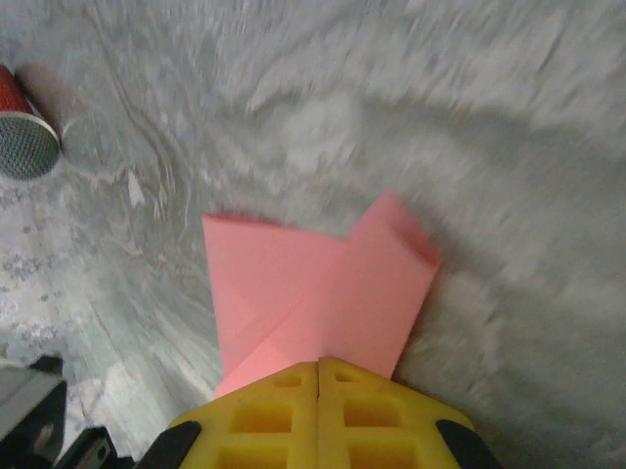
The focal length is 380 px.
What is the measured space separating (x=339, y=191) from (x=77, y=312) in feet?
1.497

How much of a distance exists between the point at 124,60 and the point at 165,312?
0.114 metres

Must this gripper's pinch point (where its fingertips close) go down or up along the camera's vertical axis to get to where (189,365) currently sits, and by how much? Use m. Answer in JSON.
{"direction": "down", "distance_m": 0.026}

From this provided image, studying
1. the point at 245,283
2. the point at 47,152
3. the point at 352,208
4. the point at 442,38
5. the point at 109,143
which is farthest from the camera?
the point at 47,152

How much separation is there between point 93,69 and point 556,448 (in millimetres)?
235

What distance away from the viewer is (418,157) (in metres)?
0.065

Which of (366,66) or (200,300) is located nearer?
(366,66)

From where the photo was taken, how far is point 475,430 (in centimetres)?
6.7

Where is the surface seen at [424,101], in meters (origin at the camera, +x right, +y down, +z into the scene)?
(0.018, -0.022, 0.061)

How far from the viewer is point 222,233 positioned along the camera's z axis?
0.120m

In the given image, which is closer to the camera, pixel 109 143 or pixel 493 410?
pixel 493 410

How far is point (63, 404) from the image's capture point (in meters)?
0.152

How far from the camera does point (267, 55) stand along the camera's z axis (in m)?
0.088

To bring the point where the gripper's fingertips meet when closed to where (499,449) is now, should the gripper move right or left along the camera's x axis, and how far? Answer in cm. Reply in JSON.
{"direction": "right", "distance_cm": 3.0}

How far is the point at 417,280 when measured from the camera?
68mm

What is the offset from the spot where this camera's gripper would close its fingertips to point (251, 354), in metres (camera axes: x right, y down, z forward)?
(-0.021, 0.003, 0.030)

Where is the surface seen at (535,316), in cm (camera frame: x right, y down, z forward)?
(3.2, 1.2, 5.5)

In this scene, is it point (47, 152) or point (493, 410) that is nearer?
point (493, 410)

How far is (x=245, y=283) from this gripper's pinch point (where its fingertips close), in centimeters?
3.7

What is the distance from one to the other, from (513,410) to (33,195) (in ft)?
2.092

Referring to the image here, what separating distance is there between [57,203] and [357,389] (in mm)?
415

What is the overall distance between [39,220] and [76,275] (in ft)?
0.715

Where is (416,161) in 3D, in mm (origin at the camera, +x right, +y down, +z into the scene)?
(17, -13, 65)

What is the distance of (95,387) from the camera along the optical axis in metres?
0.463

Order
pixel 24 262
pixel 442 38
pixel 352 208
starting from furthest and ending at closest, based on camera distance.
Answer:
pixel 24 262 > pixel 352 208 > pixel 442 38

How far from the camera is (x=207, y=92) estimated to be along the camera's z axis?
11.2cm

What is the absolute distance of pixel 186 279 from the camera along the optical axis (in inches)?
6.17
